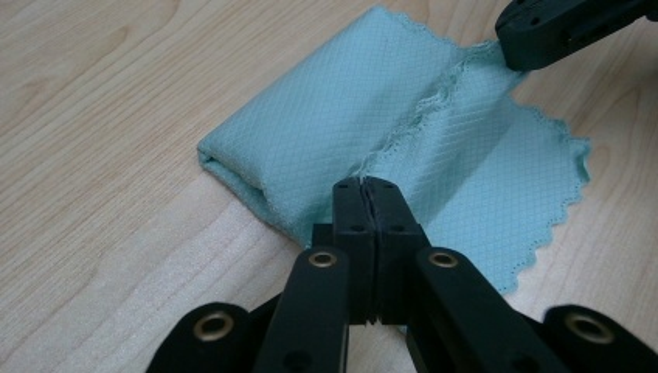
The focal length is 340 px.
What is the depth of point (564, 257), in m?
0.136
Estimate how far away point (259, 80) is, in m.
0.167
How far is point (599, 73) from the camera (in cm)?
18.1
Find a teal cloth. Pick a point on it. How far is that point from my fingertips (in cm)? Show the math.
Where the fingertips would meet: at (357, 209), depth ≈ 11.4 cm
Teal cloth: at (391, 109), depth ≈ 14.4 cm
Ahead = object depth − fingertip depth = 14.4 − 11.4 = 3.0 cm
Right of the fingertips ≈ 1.7 cm
Down from the fingertips ≈ -4.0 cm
Distance = √(ahead² + right² + down²) = √(3.0² + 1.7² + (-4.0)²) = 5.3 cm
